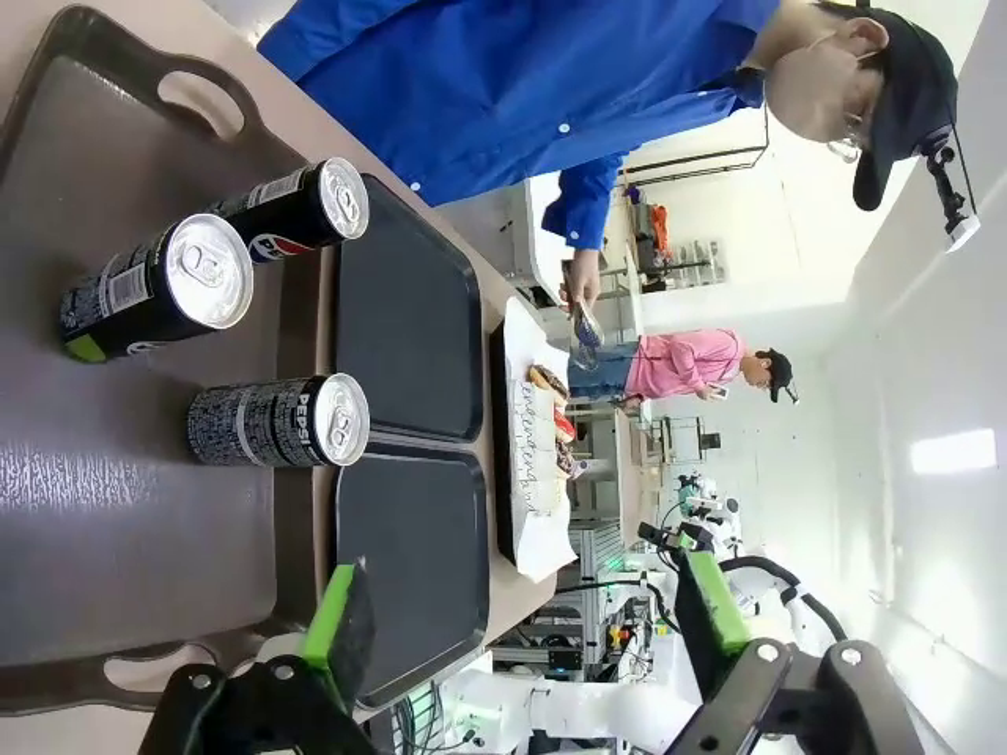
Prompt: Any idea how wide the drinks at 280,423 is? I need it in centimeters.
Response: about 4.9 centimeters

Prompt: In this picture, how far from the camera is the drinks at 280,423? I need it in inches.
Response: about 11.5 inches

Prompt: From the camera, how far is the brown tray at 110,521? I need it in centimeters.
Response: about 26.7 centimeters

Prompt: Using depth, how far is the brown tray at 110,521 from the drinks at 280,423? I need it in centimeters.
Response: about 12.2 centimeters

